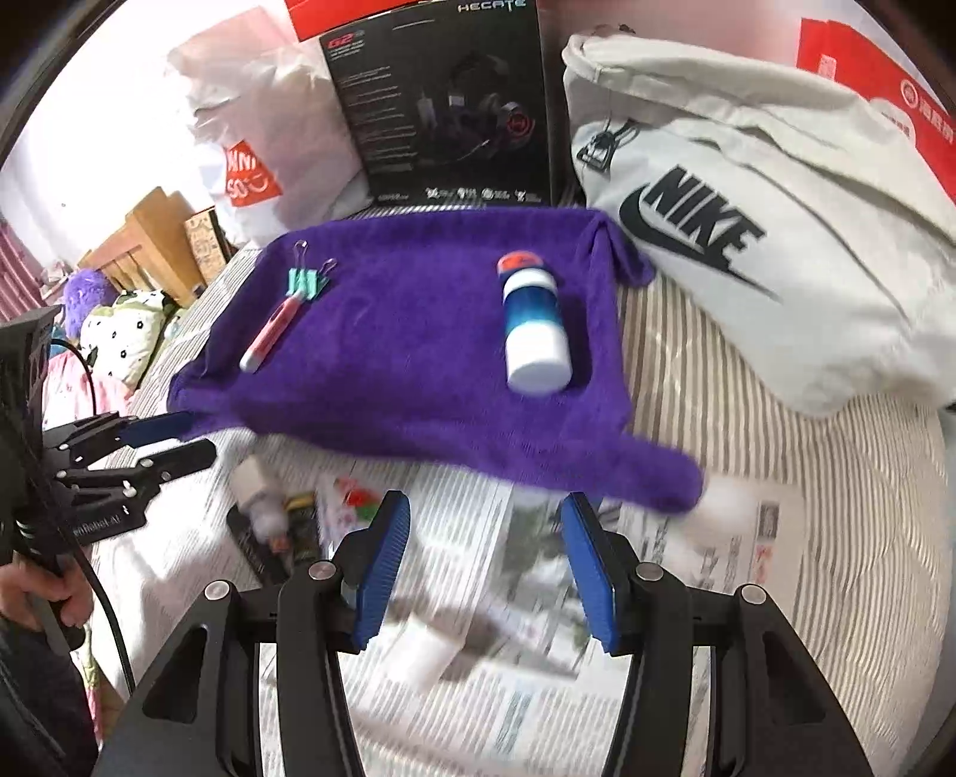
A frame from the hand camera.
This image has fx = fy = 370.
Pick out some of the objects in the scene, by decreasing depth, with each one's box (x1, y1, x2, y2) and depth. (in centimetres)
teal binder clip: [286, 259, 337, 301], 29.0 cm
pink pen: [240, 290, 305, 374], 25.6 cm
purple towel: [168, 208, 703, 513], 24.5 cm
white bottle: [503, 267, 572, 396], 18.9 cm
white bottle: [229, 455, 289, 543], 18.5 cm
newspaper: [340, 462, 805, 777], 13.6 cm

